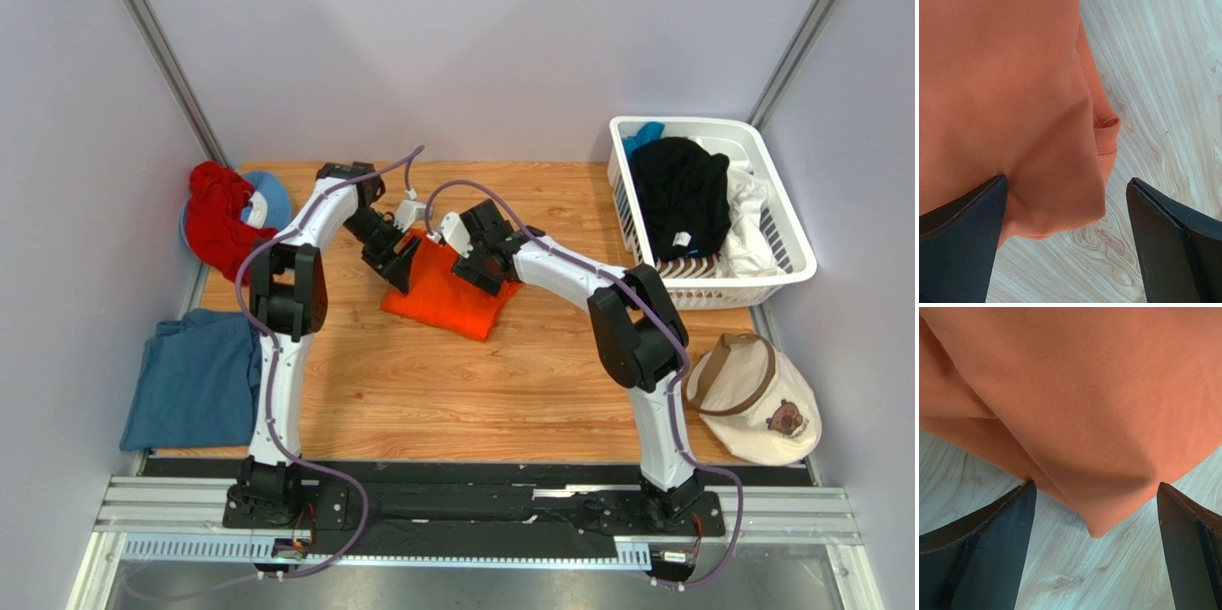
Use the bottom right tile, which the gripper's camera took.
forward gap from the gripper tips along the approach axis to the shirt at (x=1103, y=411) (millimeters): 10
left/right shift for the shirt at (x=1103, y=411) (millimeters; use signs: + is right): 3
